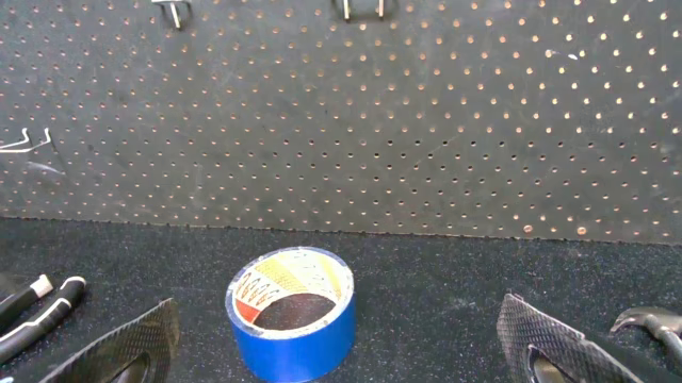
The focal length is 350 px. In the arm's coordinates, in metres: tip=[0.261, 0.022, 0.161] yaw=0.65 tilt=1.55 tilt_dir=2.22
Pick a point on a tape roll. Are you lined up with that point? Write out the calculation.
Tape roll: at (293, 313)
Going straight down, the gripper lands: below the image
Error right in the image ≈ -0.047 m
Error up in the image ≈ 0.131 m
Image right, in the arm's axes = (cos(yaw), sin(yaw)) = (cos(0.65), sin(0.65)) = (0.796, 0.605)
Image up, in the arm's axes = (-sin(yaw), cos(yaw)) = (-0.605, 0.796)
Move = error right * image right + error up * image up = -0.047 * (0.796, 0.605) + 0.131 * (-0.605, 0.796) = (-0.117, 0.076) m
Target = tip + move = (0.261, 0.022) + (-0.117, 0.076) = (0.144, 0.098) m
Distance to move = sqrt((-0.117)^2 + 0.076^2) = 0.140 m
Lined up (within 0.02 m)? 0.140 >= 0.02, so no
